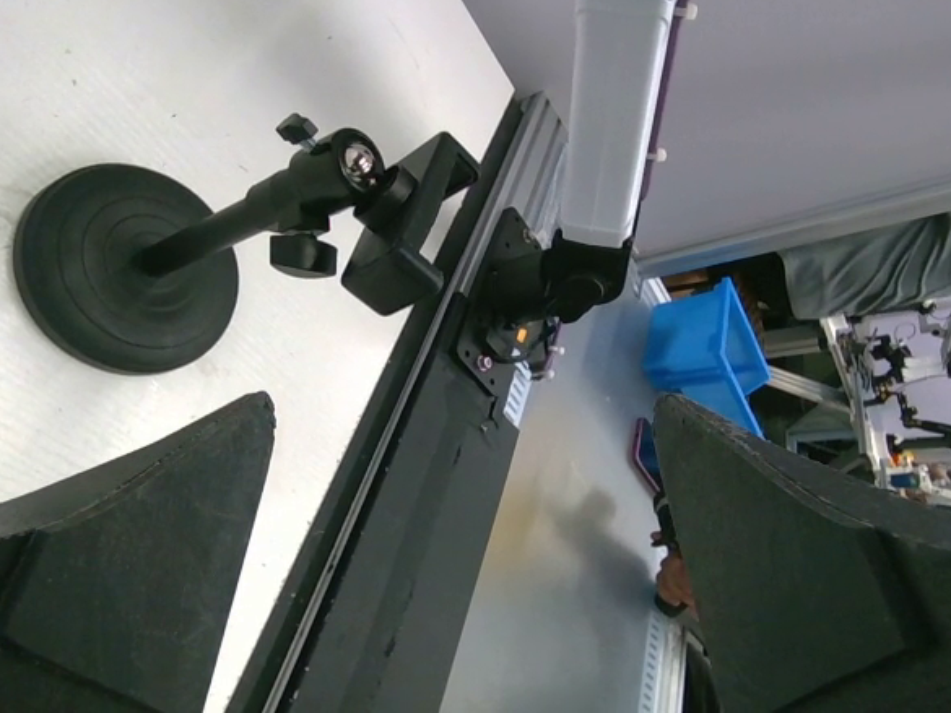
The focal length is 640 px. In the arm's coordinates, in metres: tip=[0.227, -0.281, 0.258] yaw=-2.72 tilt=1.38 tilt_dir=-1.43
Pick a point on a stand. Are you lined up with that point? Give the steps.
Stand: at (124, 257)
Spot straight below the gripper: (31, 479)
Error right in the picture ≈ 0.012 m
Error up in the picture ≈ 0.109 m
Picture right, in the arm's axes = (cos(yaw), sin(yaw)) = (cos(-2.72), sin(-2.72)) = (-0.912, -0.409)
Picture up, in the arm's axes = (-sin(yaw), cos(yaw)) = (0.409, -0.912)
Move = error right × picture right + error up × picture up = 0.012 × (-0.912, -0.409) + 0.109 × (0.409, -0.912) = (0.034, -0.104) m
Goal = tip + move = (0.227, -0.281) + (0.034, -0.104) = (0.261, -0.385) m
Length of the move = √(0.034² + (-0.104)²) = 0.109 m
Lined up (within 0.02 m)? 0.109 ≥ 0.02, so no
